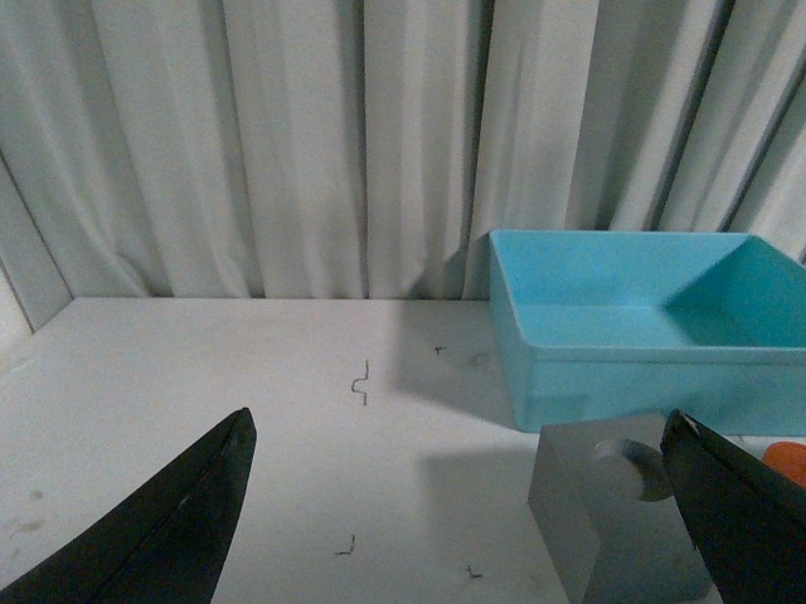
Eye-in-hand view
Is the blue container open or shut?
Open at the front
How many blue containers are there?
One
Would a move to the left bring the gripper in line with the blue box at (630, 365)? Answer yes or no.
no
You're trying to reach the round-recess cube at (605, 522). Move left or right?
Hmm, right.
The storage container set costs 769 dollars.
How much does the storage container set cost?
769 dollars
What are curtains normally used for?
They are used to cover windows or block out light and views.
